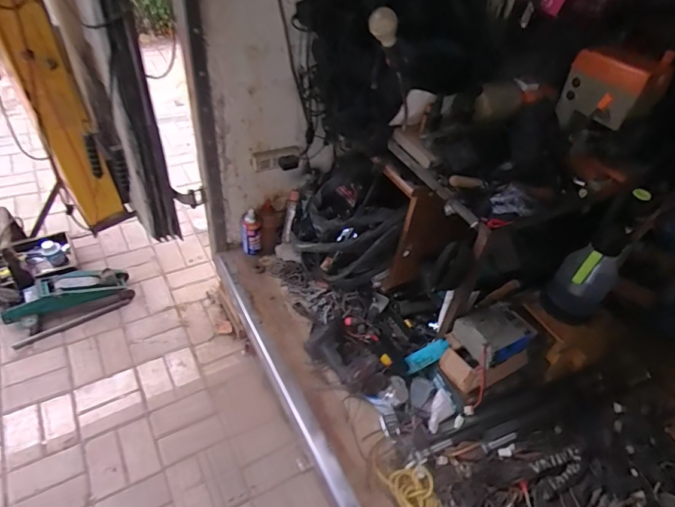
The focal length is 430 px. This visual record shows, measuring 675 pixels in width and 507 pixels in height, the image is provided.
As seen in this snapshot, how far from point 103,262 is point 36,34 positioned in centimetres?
98.2

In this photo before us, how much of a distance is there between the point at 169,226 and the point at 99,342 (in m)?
0.49

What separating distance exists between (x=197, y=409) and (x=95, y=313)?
56.5 centimetres

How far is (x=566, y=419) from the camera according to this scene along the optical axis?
3.816 ft

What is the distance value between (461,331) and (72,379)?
126.5 cm

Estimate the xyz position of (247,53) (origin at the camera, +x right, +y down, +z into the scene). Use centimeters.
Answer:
(-22.6, -50.1, 109.3)

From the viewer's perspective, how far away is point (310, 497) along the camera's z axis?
4.013 ft

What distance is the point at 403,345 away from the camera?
1271 millimetres

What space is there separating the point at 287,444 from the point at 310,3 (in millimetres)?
1232

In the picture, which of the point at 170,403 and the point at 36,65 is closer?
the point at 36,65

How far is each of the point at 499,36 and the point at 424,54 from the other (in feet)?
0.85

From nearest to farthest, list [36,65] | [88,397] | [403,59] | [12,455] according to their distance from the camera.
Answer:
[403,59], [36,65], [12,455], [88,397]

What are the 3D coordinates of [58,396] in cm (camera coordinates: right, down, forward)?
(-89.9, 46.0, 139.5)

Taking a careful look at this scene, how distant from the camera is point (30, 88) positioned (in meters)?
1.15

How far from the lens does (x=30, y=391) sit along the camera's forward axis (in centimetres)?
140.1

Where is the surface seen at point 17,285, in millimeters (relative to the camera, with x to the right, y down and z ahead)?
(-1121, 113, 1520)

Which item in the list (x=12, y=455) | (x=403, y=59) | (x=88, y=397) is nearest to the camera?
(x=403, y=59)

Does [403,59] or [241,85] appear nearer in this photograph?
[403,59]

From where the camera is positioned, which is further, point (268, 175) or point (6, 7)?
point (268, 175)

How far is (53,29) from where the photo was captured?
115.6cm

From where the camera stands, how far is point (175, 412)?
138.9 cm

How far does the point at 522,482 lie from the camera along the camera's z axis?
3.354ft

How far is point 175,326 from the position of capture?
5.372 ft
